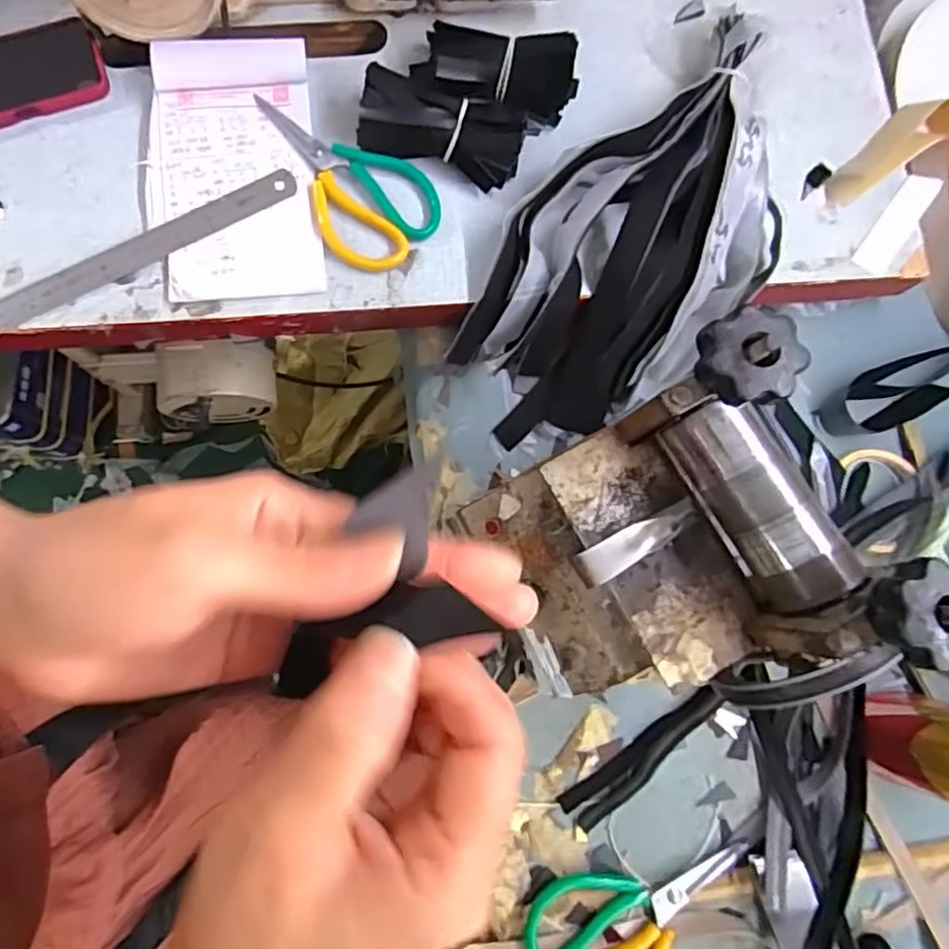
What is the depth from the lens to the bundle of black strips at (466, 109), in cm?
55.4
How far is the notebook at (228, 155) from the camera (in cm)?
55.7
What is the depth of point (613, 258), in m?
0.51
